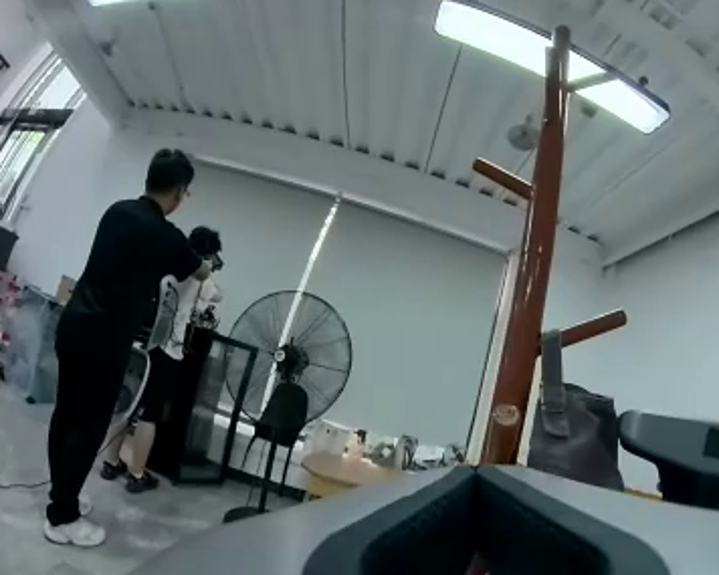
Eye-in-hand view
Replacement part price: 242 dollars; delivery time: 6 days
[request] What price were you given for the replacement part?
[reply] 242 dollars
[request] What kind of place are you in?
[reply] An indoor workroom with white walls
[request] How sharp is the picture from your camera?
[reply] Somewhat soft and grainy
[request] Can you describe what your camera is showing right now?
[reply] Two people stand on the left of a white-walled room near a large black fan, with a brown wooden coat stand holding a dark bag on the right.
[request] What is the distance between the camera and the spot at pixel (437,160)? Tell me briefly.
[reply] Close to 2.50 m.
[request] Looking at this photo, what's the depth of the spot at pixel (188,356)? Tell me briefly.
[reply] Estimated at 1.96 m.
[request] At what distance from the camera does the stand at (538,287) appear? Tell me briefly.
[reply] Looks like 0.25 m.
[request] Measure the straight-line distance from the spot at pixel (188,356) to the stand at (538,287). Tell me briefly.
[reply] Best guess: 2.17 m.
